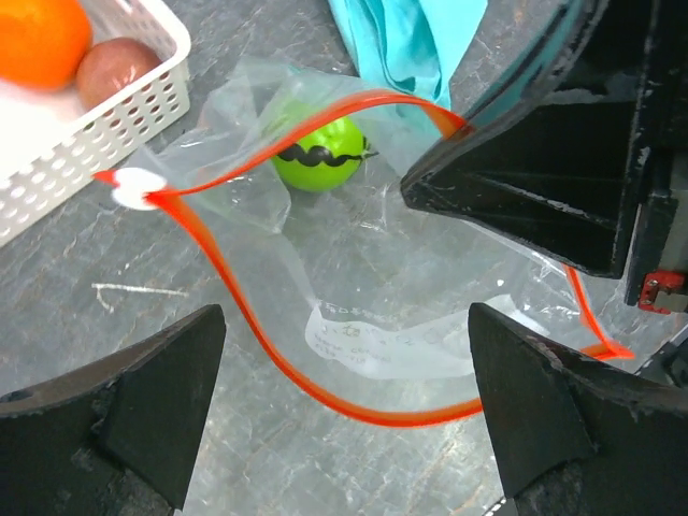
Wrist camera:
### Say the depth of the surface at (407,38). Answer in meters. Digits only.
0.388

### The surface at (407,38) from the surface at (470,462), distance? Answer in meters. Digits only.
0.384

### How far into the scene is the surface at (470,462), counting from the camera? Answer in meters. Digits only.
0.356

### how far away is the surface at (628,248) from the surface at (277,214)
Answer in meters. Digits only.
0.278

